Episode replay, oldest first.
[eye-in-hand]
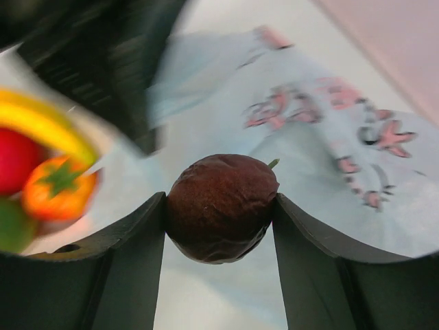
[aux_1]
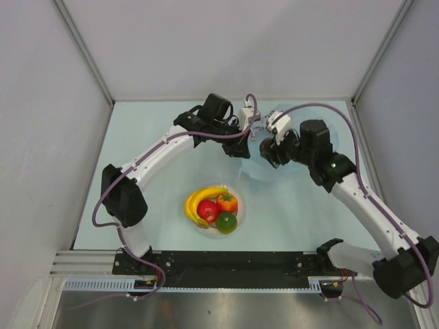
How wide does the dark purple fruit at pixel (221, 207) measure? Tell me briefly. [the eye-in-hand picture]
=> Approximately 54mm.
